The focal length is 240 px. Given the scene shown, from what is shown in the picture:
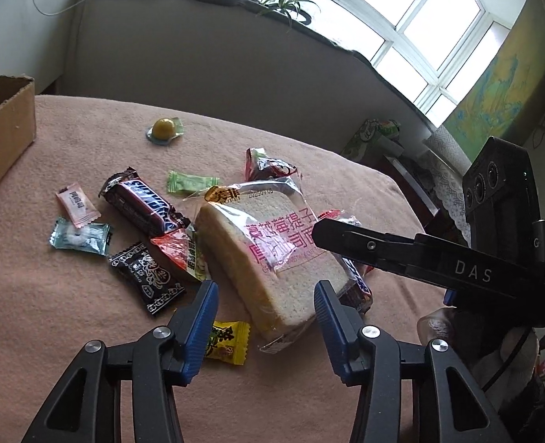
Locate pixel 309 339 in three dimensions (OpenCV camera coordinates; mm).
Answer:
(28, 88, 164)

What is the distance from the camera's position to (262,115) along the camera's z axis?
772mm

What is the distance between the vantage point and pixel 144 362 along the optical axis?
5.9 centimetres

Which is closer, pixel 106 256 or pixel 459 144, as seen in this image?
pixel 106 256

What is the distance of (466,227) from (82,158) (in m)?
1.385

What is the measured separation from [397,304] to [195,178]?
0.821 feet

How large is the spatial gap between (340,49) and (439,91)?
1.732 meters

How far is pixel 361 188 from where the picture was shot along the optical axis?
376 mm

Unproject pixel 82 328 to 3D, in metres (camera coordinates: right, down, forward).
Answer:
(-0.107, 0.061, 0.095)

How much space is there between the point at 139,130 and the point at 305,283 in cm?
22.5

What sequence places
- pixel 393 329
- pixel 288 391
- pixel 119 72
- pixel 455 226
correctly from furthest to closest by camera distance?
1. pixel 455 226
2. pixel 119 72
3. pixel 393 329
4. pixel 288 391

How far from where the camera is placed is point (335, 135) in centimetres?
93.0

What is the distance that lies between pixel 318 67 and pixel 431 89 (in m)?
1.745

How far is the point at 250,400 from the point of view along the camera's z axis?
4.61 inches

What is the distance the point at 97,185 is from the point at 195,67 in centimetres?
58.8

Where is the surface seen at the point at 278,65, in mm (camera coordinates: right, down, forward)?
(21, -479, 634)

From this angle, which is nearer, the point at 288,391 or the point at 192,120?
the point at 288,391

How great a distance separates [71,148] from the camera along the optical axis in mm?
161

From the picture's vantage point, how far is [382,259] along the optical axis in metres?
0.117

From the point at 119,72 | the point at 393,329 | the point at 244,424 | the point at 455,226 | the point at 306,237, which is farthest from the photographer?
the point at 455,226

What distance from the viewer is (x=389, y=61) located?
54.67 inches

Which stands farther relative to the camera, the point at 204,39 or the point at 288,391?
the point at 204,39

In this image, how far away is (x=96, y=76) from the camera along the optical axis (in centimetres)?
47.1
